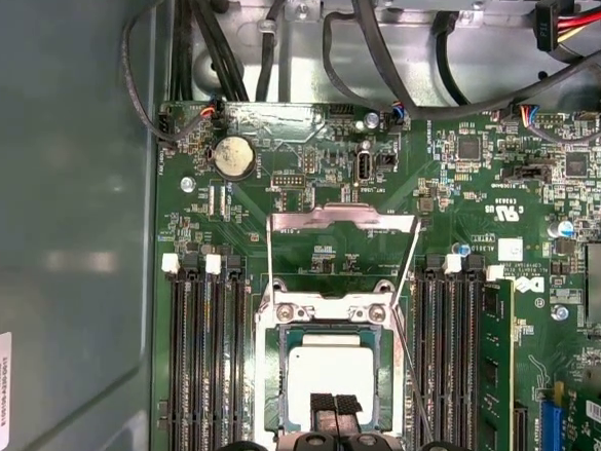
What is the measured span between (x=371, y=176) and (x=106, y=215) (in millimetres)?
127

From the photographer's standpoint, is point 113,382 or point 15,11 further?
point 113,382

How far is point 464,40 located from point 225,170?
15.4 cm

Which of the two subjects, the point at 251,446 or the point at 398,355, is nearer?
the point at 251,446

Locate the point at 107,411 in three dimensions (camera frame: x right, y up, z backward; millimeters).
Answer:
(-78, -75, -161)

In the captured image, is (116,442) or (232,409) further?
(232,409)

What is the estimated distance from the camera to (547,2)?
177mm

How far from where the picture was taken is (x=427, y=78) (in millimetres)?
230

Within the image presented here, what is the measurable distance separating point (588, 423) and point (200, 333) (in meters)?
0.184

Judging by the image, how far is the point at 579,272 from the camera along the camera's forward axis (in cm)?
21.1

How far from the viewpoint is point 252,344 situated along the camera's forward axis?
0.205 metres

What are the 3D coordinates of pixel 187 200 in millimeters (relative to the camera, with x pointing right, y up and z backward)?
(-58, 13, -210)

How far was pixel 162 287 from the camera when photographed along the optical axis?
0.204 m

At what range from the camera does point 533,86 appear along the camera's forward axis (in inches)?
8.03

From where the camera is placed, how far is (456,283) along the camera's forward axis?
8.01 inches

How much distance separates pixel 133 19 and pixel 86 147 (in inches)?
2.73

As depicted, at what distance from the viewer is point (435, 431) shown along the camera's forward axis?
20.3 centimetres
